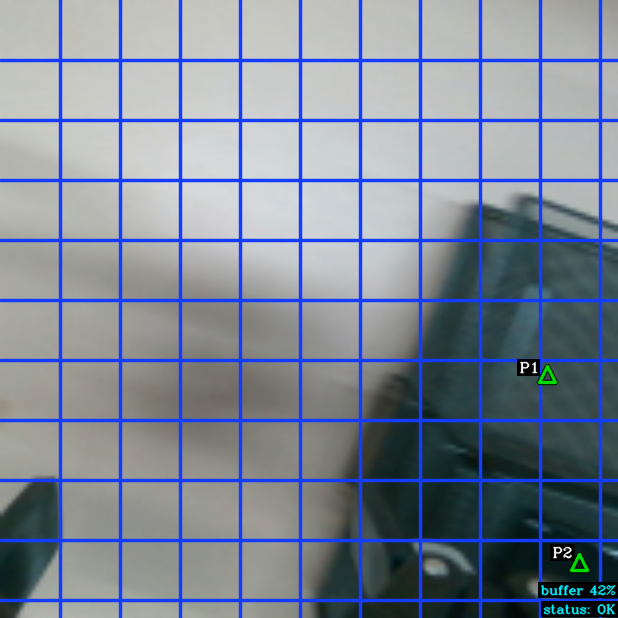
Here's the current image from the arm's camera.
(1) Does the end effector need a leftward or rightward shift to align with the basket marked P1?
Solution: right
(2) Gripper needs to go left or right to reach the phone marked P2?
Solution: right
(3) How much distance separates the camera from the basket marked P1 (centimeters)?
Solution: 36.6
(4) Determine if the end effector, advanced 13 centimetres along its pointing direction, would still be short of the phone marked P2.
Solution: No
